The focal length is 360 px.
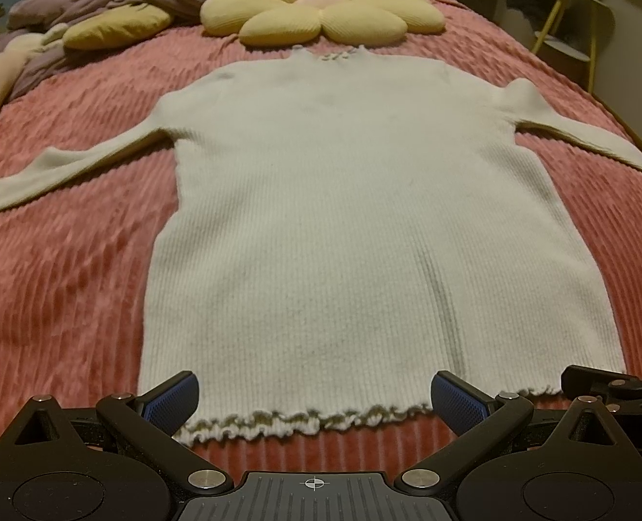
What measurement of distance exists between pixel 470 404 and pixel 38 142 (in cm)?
67.6

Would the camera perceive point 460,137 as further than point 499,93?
No

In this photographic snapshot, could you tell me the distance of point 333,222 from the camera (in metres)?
0.295

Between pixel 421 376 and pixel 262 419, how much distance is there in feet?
0.358

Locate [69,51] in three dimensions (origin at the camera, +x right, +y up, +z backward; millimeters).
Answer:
(-644, 562, -657)

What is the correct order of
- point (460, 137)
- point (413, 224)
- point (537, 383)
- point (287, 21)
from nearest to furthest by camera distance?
point (537, 383) → point (413, 224) → point (460, 137) → point (287, 21)

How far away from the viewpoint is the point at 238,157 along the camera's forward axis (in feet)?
1.143

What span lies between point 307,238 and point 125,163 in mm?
263

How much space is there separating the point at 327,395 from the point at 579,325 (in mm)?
214

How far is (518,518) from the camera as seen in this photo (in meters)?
0.043

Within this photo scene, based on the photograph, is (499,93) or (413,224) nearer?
(413,224)

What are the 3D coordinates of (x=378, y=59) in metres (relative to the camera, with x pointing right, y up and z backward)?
(0.094, 0.327, -0.520)

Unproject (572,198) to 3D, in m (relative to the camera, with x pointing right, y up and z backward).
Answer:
(0.274, 0.072, -0.323)

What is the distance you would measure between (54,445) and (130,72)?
0.735m

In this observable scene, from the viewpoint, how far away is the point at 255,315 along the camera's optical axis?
246mm

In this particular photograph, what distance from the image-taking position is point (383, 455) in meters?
0.201

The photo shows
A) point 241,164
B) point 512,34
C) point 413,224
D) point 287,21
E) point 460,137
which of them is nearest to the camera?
point 413,224

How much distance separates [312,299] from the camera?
9.98 inches

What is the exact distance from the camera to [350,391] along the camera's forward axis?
8.81 inches

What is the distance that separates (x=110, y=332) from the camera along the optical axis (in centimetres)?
24.1

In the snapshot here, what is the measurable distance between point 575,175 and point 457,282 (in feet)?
0.806

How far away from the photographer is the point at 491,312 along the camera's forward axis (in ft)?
0.828

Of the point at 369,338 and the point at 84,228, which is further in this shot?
the point at 84,228
